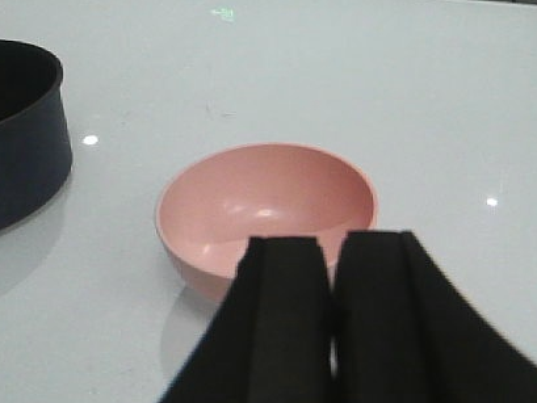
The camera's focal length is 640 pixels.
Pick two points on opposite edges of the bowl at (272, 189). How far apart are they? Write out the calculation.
Actual size ≈ 13.3 cm
Edges: (163, 241), (369, 183)
Apparent size = √((369 − 163)² + (241 − 183)²) = 214 px
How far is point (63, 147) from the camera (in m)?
0.490
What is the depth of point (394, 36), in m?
0.767
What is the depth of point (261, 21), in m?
0.807
